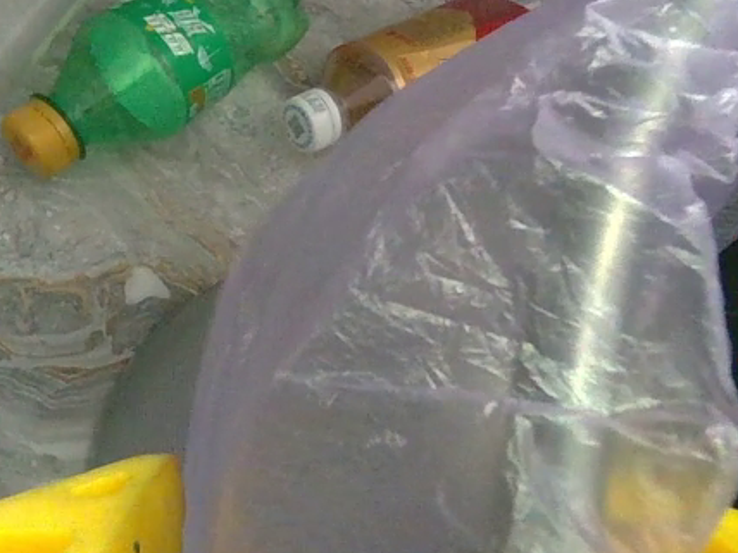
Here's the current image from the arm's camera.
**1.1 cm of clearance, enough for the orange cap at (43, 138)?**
No.

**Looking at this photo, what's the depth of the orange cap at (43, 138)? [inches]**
10.6

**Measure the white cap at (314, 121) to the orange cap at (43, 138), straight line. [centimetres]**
12.9

